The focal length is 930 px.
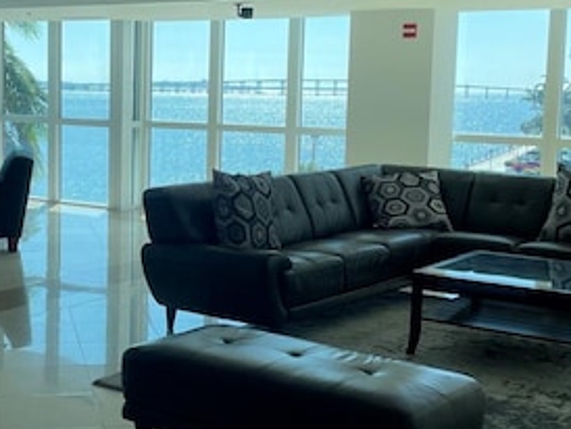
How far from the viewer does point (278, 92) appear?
10.3 m

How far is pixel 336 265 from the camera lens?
5.72 metres

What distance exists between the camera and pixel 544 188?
7.08 metres

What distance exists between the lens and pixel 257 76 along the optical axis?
10.4 meters

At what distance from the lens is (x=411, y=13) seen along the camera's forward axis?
8705 millimetres

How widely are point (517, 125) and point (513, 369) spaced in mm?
4432

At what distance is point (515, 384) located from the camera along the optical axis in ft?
15.8

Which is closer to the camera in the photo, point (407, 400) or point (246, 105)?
point (407, 400)

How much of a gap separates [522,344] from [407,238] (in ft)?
4.15

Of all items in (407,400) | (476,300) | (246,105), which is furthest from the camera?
(246,105)

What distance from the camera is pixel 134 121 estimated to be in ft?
36.0

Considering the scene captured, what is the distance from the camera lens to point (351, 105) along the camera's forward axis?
9045mm

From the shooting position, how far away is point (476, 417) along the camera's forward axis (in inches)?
134

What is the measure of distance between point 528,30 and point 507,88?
1.87 feet

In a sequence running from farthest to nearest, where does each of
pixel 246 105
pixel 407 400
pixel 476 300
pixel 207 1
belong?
pixel 246 105 → pixel 207 1 → pixel 476 300 → pixel 407 400

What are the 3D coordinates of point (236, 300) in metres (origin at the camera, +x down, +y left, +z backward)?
(0.50, 0.29, -5.36)

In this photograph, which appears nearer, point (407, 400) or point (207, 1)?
point (407, 400)

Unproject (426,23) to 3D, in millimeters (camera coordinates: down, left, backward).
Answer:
(-1754, -1277, -8666)

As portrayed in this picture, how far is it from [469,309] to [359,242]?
36.7 inches

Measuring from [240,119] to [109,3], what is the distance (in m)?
2.66

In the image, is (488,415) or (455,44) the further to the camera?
(455,44)

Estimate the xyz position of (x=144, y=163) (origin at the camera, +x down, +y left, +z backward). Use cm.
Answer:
(-62, 170, -1108)

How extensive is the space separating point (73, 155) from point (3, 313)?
5670 mm
